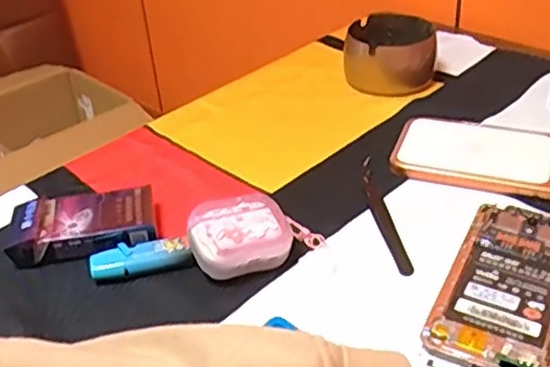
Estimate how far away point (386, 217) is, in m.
0.469
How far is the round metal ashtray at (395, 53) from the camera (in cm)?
64.9
